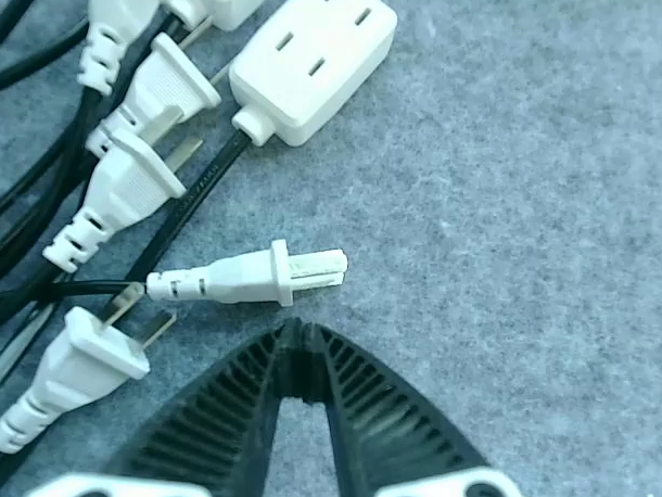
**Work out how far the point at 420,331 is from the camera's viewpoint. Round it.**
Approximately 14 centimetres.

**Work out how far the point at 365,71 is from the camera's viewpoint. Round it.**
Approximately 14 centimetres.

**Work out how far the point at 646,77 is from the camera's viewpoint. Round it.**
Approximately 16 centimetres.

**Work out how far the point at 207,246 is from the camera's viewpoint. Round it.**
Approximately 14 centimetres.

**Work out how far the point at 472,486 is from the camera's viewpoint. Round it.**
Approximately 7 centimetres.

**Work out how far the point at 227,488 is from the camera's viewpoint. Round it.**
Approximately 8 centimetres.

